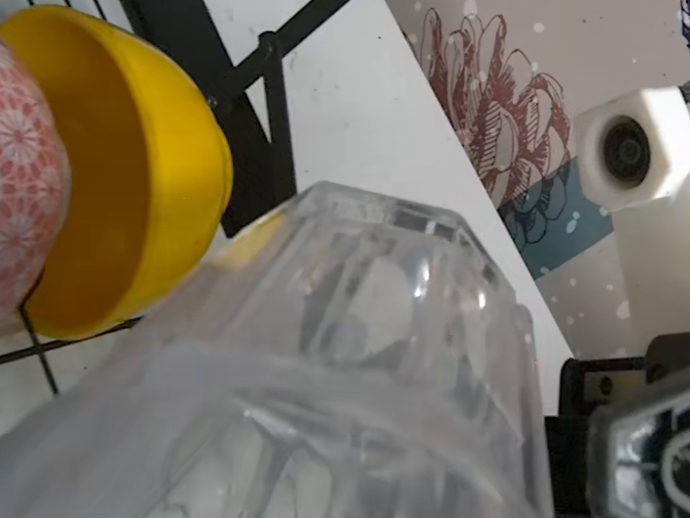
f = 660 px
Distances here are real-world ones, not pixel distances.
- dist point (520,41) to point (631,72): 12.7 centimeters
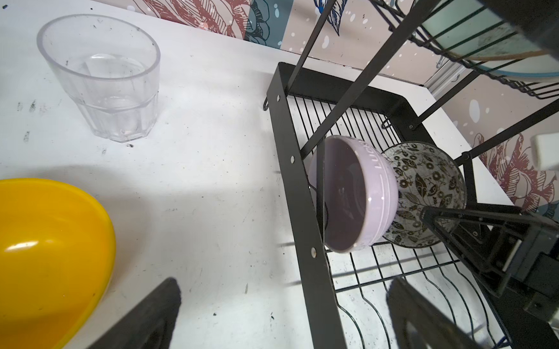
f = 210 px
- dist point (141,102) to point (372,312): 32.6 centimeters
